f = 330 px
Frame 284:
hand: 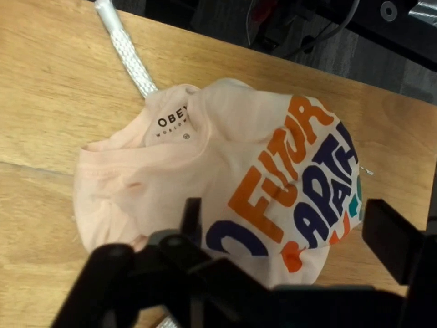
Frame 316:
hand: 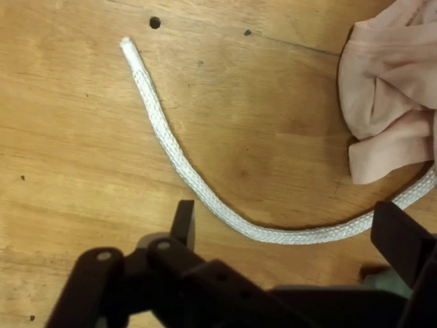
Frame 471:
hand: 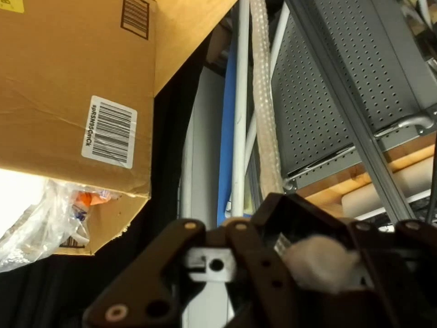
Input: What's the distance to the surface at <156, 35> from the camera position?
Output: Somewhere near 0.559 m.
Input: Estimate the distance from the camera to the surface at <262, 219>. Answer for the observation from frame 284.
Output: I'd estimate 0.217 m.
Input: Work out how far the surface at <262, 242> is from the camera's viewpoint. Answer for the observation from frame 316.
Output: Roughly 0.319 m from the viewpoint.
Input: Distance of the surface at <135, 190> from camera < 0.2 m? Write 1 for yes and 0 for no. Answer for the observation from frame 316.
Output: 0
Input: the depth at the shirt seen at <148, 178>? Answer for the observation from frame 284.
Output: That's 0.251 m.
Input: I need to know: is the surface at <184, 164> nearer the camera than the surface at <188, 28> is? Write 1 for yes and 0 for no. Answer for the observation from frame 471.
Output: 0
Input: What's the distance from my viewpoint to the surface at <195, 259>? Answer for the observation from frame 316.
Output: I'd say 0.107 m.
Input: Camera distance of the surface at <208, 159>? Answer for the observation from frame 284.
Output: Estimated at 0.237 m.
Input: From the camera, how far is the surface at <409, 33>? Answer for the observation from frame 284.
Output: Depth: 0.319 m.
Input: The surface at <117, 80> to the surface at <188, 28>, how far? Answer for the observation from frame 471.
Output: It's about 0.211 m.
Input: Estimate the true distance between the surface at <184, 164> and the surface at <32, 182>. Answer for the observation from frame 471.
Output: Roughly 0.719 m in a straight line.
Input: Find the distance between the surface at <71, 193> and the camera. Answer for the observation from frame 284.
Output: I'd estimate 0.273 m.
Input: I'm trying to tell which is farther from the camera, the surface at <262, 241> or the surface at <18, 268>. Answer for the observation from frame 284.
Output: The surface at <18, 268> is the farther one.
